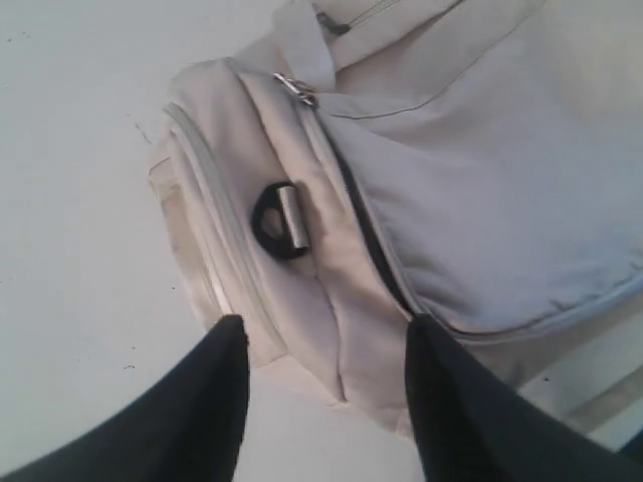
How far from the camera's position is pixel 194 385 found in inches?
3.77

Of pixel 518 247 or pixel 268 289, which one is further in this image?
pixel 518 247

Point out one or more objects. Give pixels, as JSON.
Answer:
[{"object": "D-ring", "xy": [276, 222]}]

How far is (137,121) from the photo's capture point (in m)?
0.521

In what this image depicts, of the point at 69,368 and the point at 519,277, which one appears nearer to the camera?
the point at 519,277

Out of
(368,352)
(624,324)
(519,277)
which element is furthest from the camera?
(624,324)

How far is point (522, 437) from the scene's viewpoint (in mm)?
72

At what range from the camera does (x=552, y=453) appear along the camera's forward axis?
0.066 metres

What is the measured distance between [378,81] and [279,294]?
0.225m

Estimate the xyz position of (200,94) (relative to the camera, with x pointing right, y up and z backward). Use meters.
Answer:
(-0.076, 0.079, -0.317)

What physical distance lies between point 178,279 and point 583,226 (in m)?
0.342

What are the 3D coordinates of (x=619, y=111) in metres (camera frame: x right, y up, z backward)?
(0.238, 0.085, -0.397)

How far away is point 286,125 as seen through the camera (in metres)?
0.296

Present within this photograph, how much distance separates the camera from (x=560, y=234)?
0.341 meters

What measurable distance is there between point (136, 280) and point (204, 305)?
0.323 feet

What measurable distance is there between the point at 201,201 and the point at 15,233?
1.018 feet

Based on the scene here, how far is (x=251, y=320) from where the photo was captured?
0.962ft

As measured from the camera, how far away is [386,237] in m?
0.275
